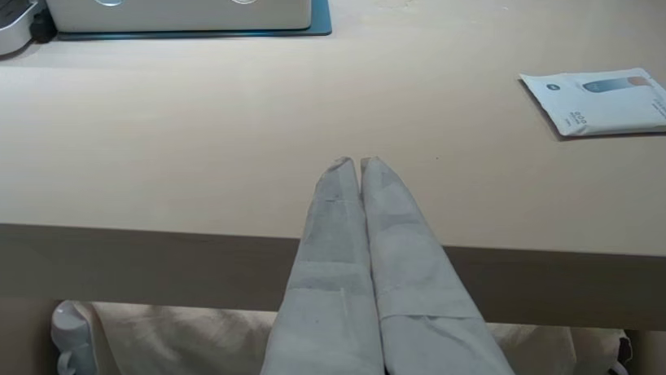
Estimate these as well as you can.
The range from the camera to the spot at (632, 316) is 0.417 metres.
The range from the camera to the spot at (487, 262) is 0.367 metres.
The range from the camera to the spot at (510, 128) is 0.462 metres.
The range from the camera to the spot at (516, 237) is 0.367 metres.
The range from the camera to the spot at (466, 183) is 0.408 metres.
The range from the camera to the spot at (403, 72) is 0.529 metres.
